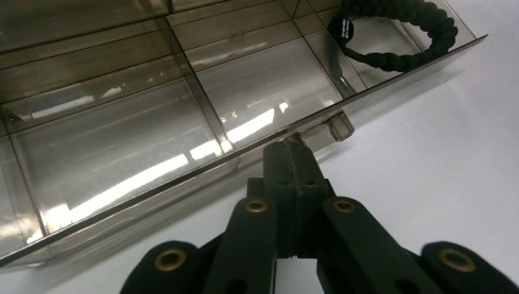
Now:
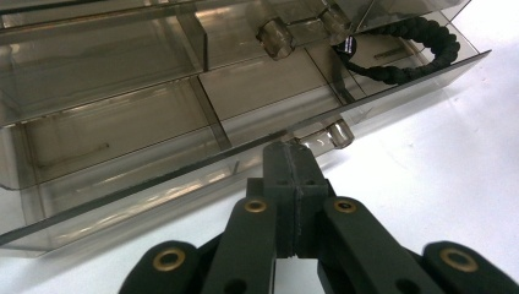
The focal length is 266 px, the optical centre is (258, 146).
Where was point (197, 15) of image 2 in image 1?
out of view
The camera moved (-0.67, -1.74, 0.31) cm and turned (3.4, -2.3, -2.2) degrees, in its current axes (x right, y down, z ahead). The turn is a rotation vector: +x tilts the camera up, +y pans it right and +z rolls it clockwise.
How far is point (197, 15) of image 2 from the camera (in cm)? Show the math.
In image 1: out of view, so can't triangulate
Depth ~ 7.7 cm
